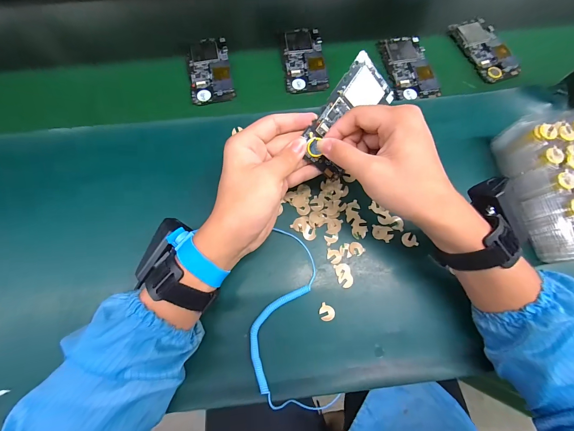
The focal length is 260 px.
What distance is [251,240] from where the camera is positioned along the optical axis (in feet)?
0.820

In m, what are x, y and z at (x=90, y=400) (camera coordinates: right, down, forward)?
(-0.162, 0.152, 0.217)

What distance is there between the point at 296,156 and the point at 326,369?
0.759 feet

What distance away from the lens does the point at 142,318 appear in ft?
0.755

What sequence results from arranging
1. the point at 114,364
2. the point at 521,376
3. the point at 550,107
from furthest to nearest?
the point at 550,107 > the point at 521,376 > the point at 114,364

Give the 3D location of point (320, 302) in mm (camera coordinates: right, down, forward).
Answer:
(40, 101, 309)

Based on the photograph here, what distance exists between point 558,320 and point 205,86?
0.483 m

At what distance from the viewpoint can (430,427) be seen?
40.5cm

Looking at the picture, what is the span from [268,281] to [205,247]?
11.0 centimetres

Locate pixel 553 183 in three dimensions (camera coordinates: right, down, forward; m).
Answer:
(0.301, -0.036, 0.298)

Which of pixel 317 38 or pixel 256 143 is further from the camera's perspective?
pixel 317 38

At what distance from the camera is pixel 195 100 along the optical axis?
0.394 meters

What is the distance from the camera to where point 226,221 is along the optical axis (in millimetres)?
233

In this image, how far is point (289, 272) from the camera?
1.051 feet

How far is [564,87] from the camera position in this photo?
14.57 inches

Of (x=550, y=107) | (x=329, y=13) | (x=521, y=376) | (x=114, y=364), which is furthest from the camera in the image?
(x=329, y=13)

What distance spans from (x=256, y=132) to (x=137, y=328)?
203 mm

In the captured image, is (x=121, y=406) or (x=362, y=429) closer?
(x=121, y=406)

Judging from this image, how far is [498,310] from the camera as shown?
24.7cm

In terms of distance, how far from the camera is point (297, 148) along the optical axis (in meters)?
0.267

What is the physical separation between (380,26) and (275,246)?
2.960 ft

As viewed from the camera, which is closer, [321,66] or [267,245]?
[267,245]

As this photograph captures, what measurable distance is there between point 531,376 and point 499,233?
0.143m
